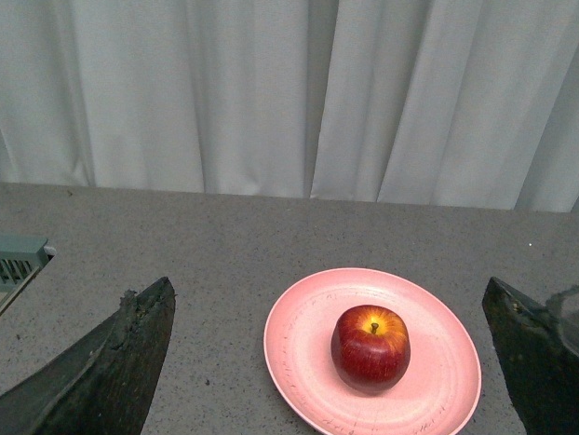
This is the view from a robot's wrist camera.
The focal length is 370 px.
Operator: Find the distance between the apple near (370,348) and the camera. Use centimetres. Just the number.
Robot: 33.4
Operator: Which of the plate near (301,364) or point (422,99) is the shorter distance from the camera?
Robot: plate near (301,364)
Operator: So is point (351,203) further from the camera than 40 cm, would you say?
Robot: yep
